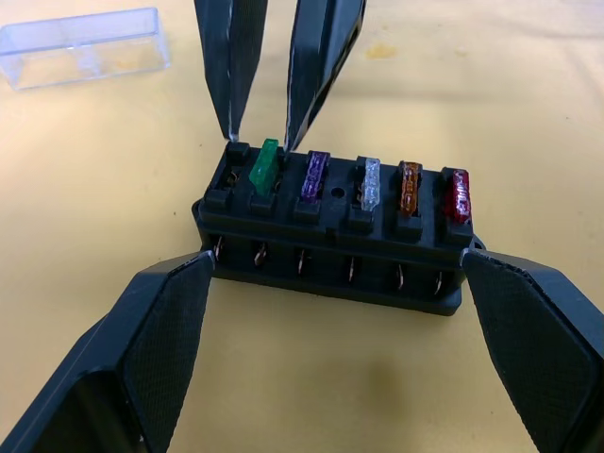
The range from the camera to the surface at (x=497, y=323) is 8.4 cm.
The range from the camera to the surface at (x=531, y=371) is 7.1 cm.
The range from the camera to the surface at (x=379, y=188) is 13.1 cm.
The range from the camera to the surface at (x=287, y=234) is 12.3 cm.
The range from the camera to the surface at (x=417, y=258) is 12.0 cm.
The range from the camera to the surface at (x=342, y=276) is 13.1 cm.
